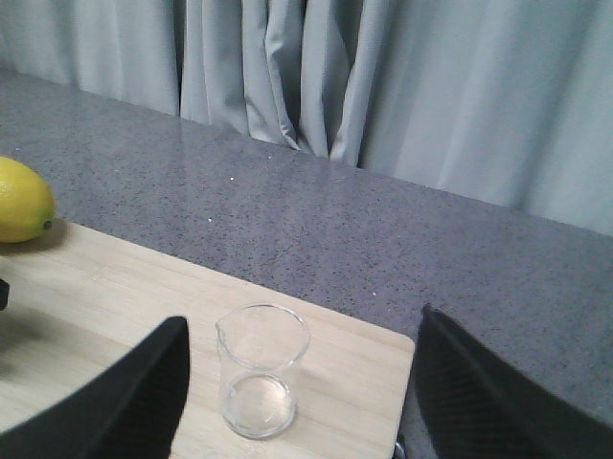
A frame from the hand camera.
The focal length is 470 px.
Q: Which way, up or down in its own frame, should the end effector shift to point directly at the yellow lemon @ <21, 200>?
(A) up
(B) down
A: B
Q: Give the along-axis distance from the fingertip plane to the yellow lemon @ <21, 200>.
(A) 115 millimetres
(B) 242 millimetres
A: B
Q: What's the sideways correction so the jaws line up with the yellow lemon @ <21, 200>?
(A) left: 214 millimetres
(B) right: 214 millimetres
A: A
